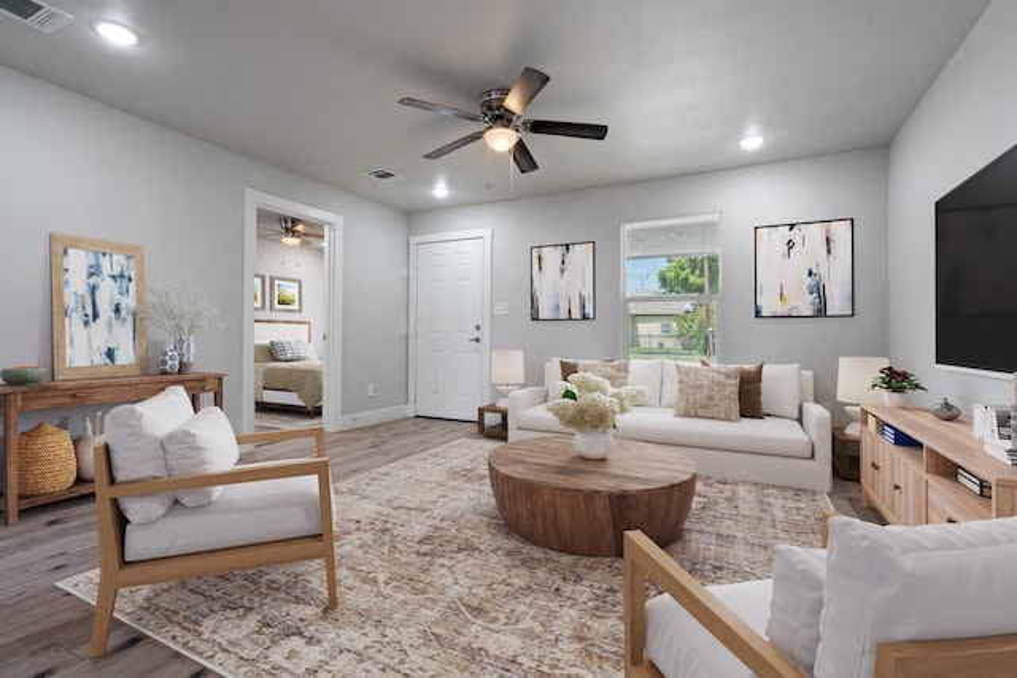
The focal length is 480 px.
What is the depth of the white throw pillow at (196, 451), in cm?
168.2
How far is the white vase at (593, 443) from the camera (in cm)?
256.6
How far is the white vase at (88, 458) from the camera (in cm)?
294.7
